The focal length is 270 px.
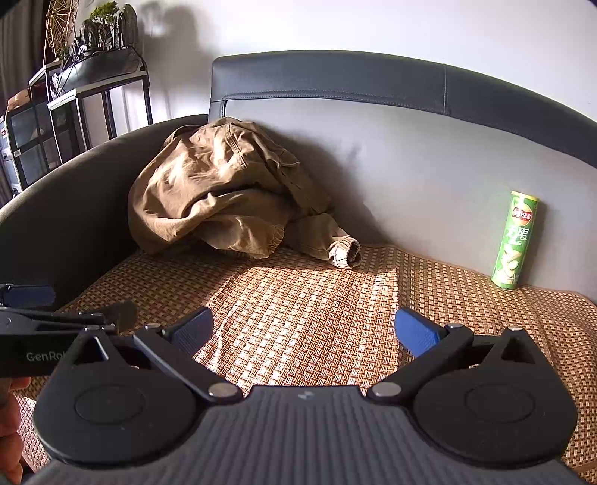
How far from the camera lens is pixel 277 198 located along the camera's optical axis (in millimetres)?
584

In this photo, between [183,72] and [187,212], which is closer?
[187,212]

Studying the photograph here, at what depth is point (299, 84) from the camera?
57.9 centimetres

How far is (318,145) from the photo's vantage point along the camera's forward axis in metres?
0.617

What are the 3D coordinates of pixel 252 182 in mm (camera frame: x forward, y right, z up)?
(541, -107, 113)

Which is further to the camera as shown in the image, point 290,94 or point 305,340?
point 290,94

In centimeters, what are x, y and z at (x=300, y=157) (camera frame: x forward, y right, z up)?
(64.4, -1.5, 19.2)

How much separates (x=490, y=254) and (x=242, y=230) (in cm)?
54.0

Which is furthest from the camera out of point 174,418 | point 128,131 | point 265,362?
point 128,131

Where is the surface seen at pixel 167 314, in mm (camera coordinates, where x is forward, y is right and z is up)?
(406, -227, -124)

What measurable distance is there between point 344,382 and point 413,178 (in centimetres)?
43.5

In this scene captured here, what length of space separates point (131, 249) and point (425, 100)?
0.732 meters

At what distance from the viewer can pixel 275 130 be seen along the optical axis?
2.102 ft

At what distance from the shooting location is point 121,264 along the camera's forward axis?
51.5cm

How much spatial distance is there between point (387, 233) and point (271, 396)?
0.611 metres

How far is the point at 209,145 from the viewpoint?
585 millimetres

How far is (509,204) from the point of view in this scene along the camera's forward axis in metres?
0.488

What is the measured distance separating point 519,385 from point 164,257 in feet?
1.951

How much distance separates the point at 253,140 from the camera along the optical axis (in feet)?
1.778

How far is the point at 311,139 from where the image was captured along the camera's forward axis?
2.027ft

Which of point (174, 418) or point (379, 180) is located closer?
point (174, 418)

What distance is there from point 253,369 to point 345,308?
0.181 m

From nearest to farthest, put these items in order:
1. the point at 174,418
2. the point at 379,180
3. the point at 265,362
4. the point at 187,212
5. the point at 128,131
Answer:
the point at 174,418
the point at 265,362
the point at 187,212
the point at 379,180
the point at 128,131
